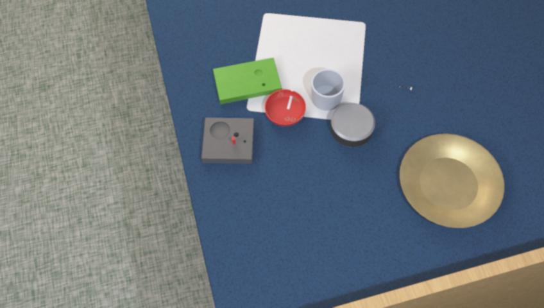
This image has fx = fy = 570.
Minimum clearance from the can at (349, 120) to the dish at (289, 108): 5.4cm
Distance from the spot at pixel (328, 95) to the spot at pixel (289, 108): 9.1cm
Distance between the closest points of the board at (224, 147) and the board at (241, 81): 4.3cm
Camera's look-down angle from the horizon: 63 deg
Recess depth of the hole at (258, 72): 0.3cm
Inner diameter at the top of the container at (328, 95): 6.0cm
